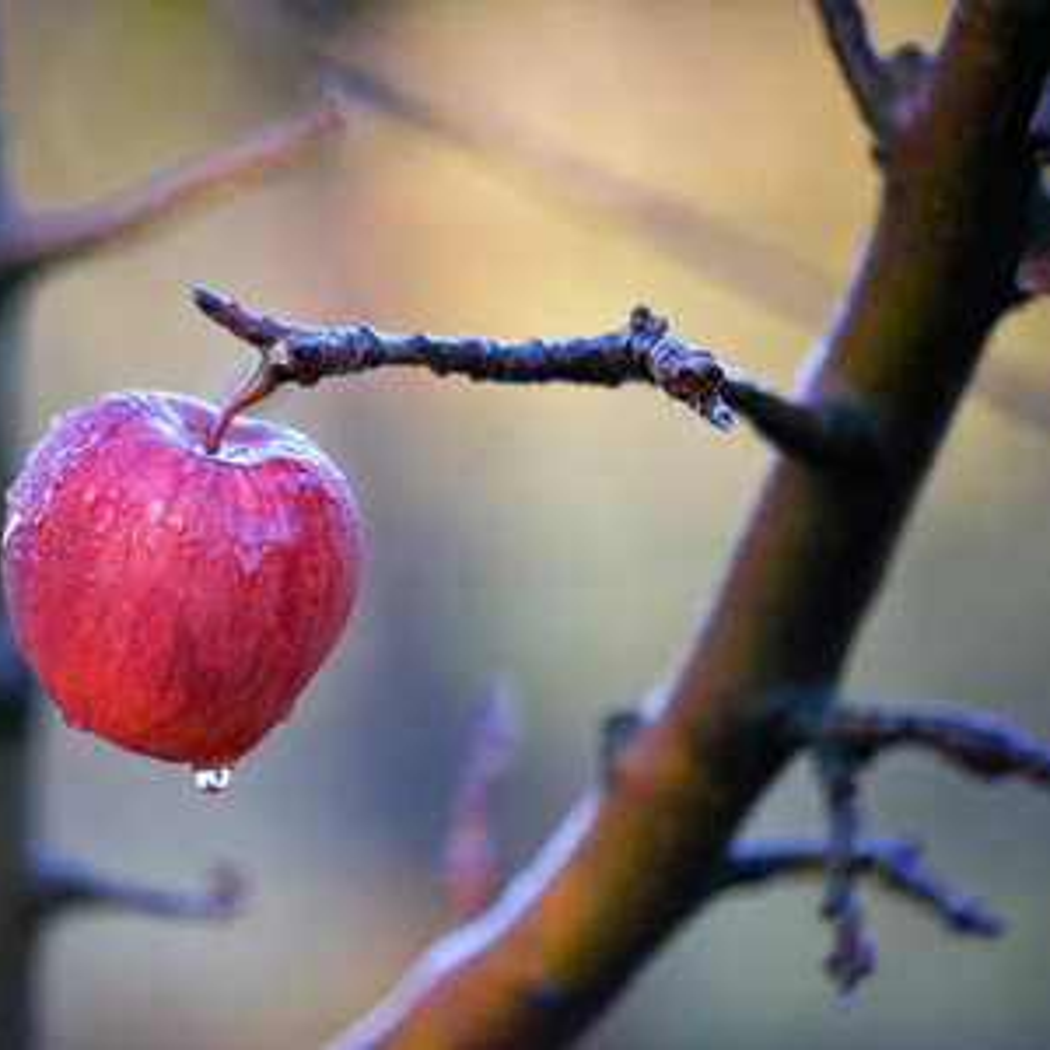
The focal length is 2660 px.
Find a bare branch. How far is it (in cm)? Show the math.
Pixel: (551, 365)
Opposite edges: (201, 309), (866, 421)
Size in pixels = √((866 - 201)² + (421 - 309)²) = 674 px
Actual size ≈ 11.9 cm
Depth = focal length · actual size / size in pixels = 2660 · 11.9 / 674 = 47.0 cm
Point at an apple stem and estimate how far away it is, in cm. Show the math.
Pixel: (243, 400)
Opposite edges: (204, 449), (271, 369)
Size in pixels = √((271 - 204)² + (449 - 369)²) = 104 px
Actual size ≈ 1.8 cm
Depth = focal length · actual size / size in pixels = 2660 · 1.8 / 104 = 46.0 cm
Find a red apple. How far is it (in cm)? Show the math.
Pixel: (176, 575)
Opposite edges: (117, 393), (229, 778)
Size in pixels = √((229 - 117)² + (778 - 393)²) = 401 px
Actual size ≈ 8.3 cm
Depth = focal length · actual size / size in pixels = 2660 · 8.3 / 401 = 55.1 cm
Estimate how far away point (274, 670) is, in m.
0.551
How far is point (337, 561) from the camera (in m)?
0.551
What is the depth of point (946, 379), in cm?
59.0
